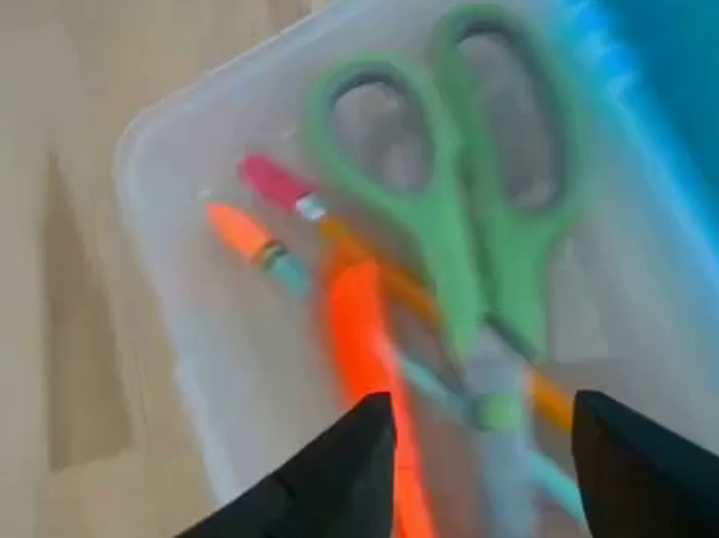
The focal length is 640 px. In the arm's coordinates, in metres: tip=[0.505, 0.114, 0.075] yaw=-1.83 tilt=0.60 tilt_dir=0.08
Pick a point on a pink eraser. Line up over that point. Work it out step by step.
Pink eraser: pixel (262, 172)
Spot straight below the gripper: (521, 428)
Gap right in the picture ≈ -0.080 m
Gap up in the picture ≈ 0.080 m
Picture right, in the arm's axes = (cos(yaw), sin(yaw)) = (cos(-1.83), sin(-1.83)) = (-0.256, -0.967)
Picture up, in the arm's axes = (-sin(yaw), cos(yaw)) = (0.967, -0.256)
Move = gap right · picture right + gap up · picture up = -0.080 · (-0.256, -0.967) + 0.080 · (0.967, -0.256) = (0.098, 0.057) m
Goal = tip + move = (0.505, 0.114) + (0.098, 0.057) = (0.603, 0.171) m
Length of the move = √(0.098² + 0.057²) = 0.113 m
Lined up already (within 0.02 m)? 0.113 ≥ 0.02, so no
